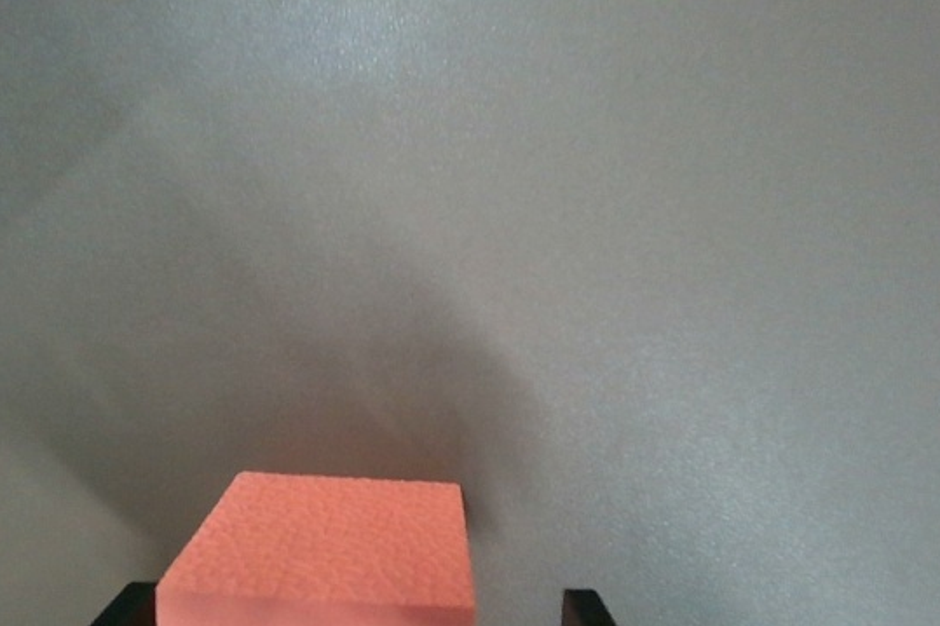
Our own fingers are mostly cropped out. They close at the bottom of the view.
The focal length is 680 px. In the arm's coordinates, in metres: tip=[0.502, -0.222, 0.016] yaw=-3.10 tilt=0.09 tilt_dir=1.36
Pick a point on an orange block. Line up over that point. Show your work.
Orange block: pixel (318, 600)
Where the gripper would land: (364, 624)
Error right in the image ≈ -0.005 m
Error up in the image ≈ 0.025 m
Image right, in the arm's axes = (cos(yaw), sin(yaw)) = (cos(-3.10), sin(-3.10)) = (-0.999, -0.042)
Image up, in the arm's axes = (-sin(yaw), cos(yaw)) = (0.042, -0.999)
Move = error right × image right + error up × image up = -0.005 × (-0.999, -0.042) + 0.025 × (0.042, -0.999) = (0.006, -0.025) m
New position = tip + move = (0.502, -0.222) + (0.006, -0.025) = (0.508, -0.247) m
Distance to move = √(0.006² + (-0.025)²) = 0.026 m
Already lined up (within 0.02 m)? 0.026 ≥ 0.02, so no
